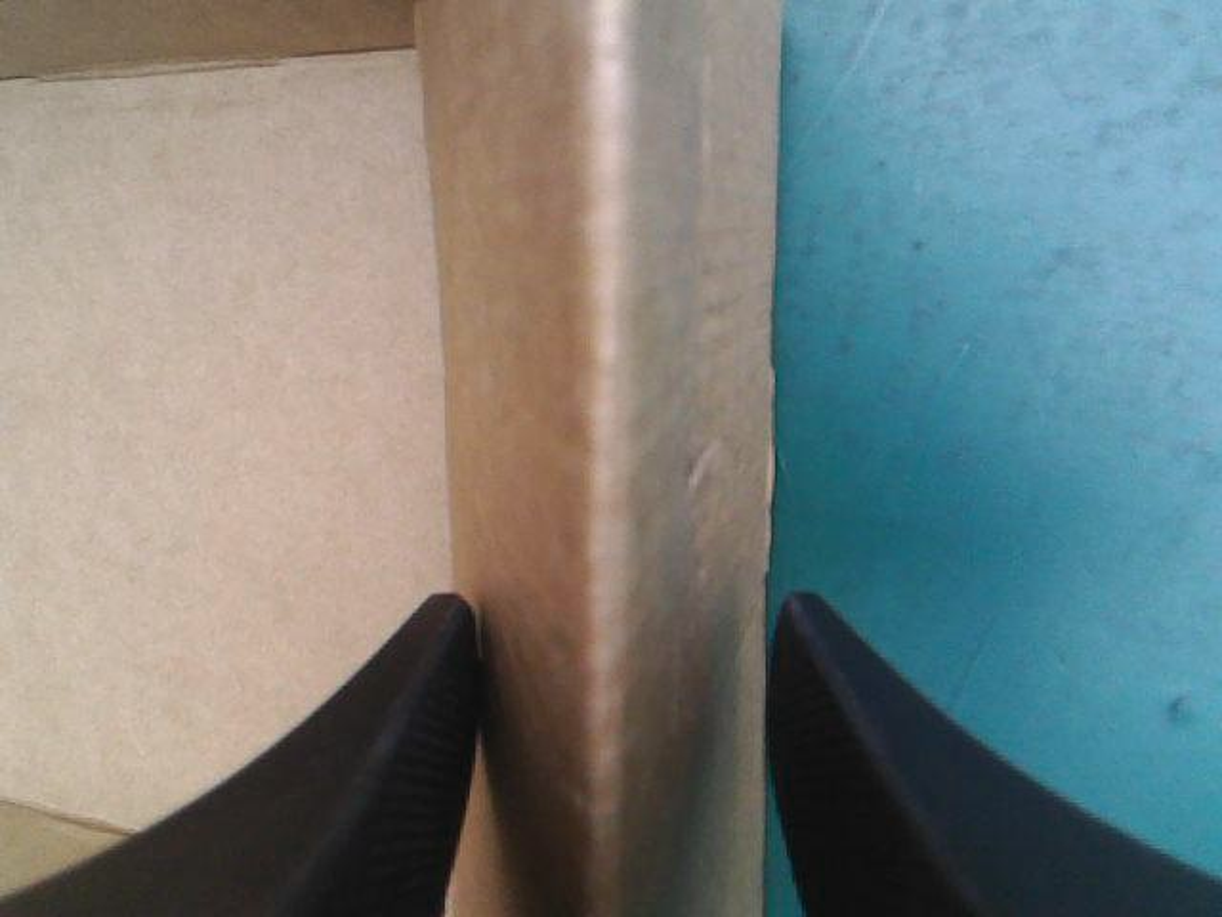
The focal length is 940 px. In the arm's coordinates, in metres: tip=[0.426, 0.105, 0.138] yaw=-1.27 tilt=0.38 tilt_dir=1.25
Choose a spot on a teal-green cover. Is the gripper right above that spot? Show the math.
Teal-green cover: at (999, 234)
Where the gripper would land: (703, 553)
Error right in the image: about 0.045 m
Error up in the image: about 0.058 m
Image right, in the arm's axes = (cos(yaw), sin(yaw)) = (cos(-1.27), sin(-1.27)) = (0.296, -0.955)
Image up, in the arm's axes = (-sin(yaw), cos(yaw)) = (0.955, 0.296)
Move = error right * image right + error up * image up = 0.045 * (0.296, -0.955) + 0.058 * (0.955, 0.296) = (0.069, -0.026) m
Goal = tip + move = (0.426, 0.105) + (0.069, -0.026) = (0.495, 0.079) m
Distance to move = sqrt(0.069^2 + (-0.026)^2) = 0.074 m
Lined up (within 0.02 m)? 0.074 >= 0.02, so no
